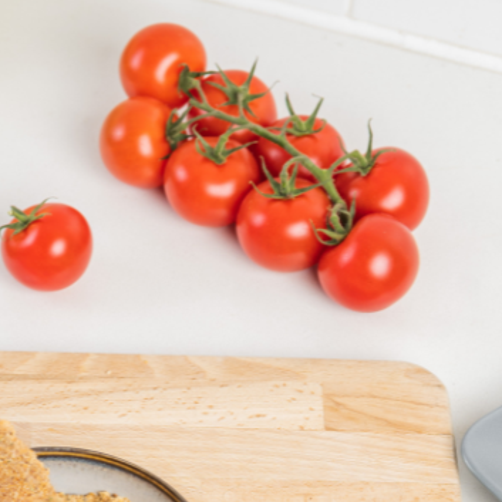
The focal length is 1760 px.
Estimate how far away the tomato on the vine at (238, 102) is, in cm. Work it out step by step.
Opposite edges: (190, 102), (269, 89)
True span ≈ 3.4 cm
Apparent span = √((269 - 190)² + (102 - 89)²) = 80 px
Depth = focal length × true span / apparent span = 1760 × 3.4 / 80 = 74.8 cm
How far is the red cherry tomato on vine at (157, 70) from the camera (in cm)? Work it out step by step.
Opposite edges: (119, 65), (206, 65)
True span ≈ 3.7 cm
Apparent span = 206 - 119 = 87 px
Depth = focal length × true span / apparent span = 1760 × 3.7 / 87 = 74.9 cm
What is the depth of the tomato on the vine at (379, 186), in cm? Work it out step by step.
Opposite edges: (336, 188), (428, 188)
True span ≈ 3.8 cm
Apparent span = 428 - 336 = 92 px
Depth = focal length × true span / apparent span = 1760 × 3.8 / 92 = 72.7 cm
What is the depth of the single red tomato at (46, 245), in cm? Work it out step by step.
Opposite edges: (0, 245), (92, 245)
True span ≈ 3.7 cm
Apparent span = 92 - 0 = 92 px
Depth = focal length × true span / apparent span = 1760 × 3.7 / 92 = 70.8 cm
